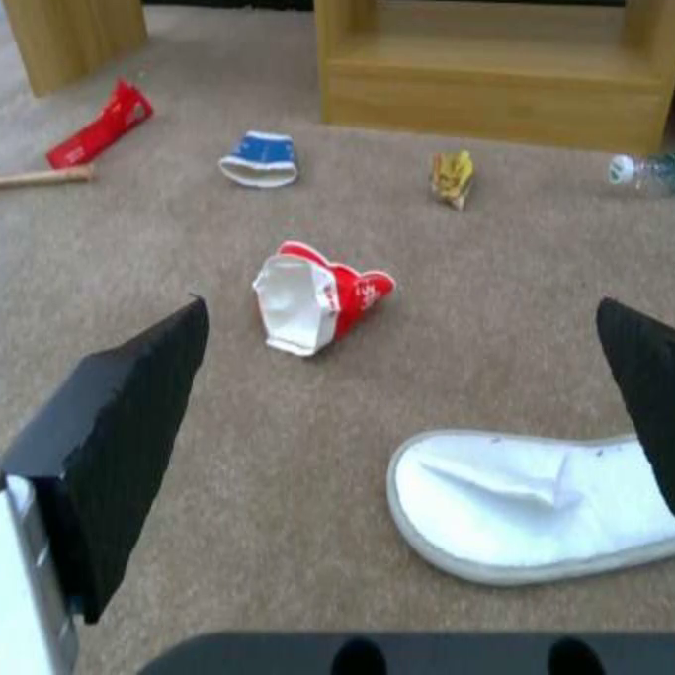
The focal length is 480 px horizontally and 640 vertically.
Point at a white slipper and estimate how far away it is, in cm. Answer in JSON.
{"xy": [501, 510], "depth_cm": 35.9}
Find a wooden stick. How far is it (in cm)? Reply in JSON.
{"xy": [76, 174], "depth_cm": 77.8}
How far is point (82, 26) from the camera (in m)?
1.125
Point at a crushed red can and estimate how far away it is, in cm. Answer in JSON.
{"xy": [128, 108], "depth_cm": 90.6}
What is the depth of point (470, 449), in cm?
39.2
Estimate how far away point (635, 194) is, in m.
0.690
